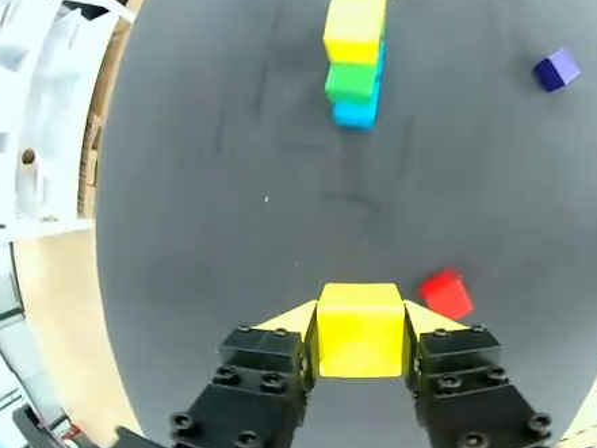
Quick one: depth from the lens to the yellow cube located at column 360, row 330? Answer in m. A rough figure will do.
0.10m
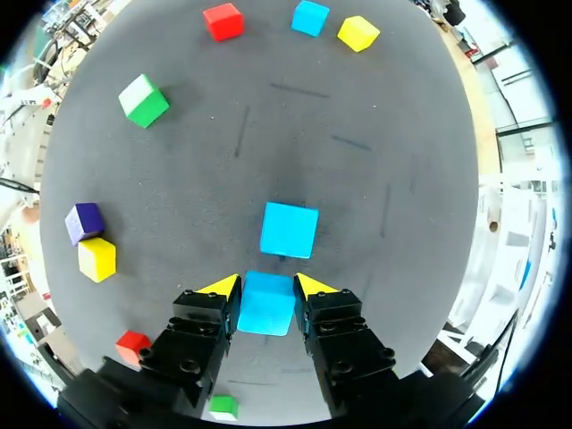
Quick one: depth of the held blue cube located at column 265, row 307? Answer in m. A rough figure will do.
0.09m
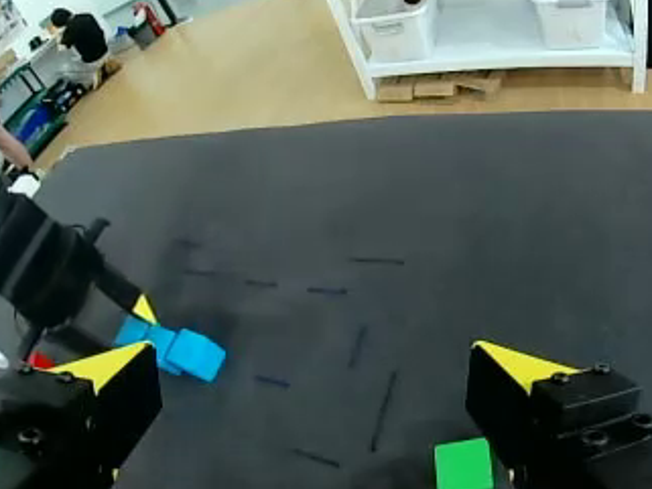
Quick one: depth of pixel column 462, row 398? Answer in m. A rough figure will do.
0.25m
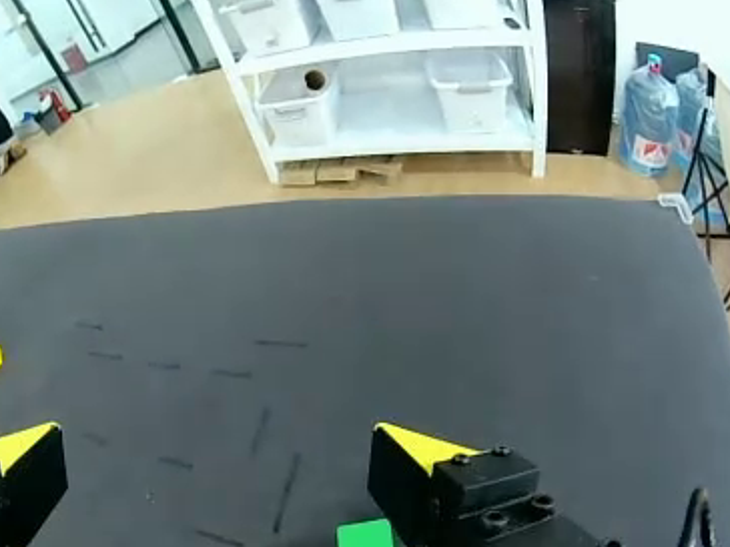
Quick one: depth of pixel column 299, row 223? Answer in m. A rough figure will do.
0.44m
